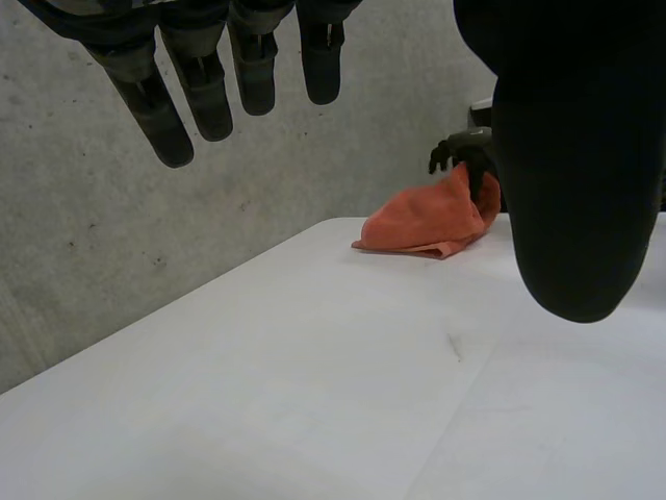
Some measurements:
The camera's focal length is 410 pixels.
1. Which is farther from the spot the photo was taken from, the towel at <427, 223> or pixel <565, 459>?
The towel at <427, 223>.
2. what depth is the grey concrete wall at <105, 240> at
~62.7 cm.
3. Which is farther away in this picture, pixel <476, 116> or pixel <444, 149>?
Pixel <476, 116>.
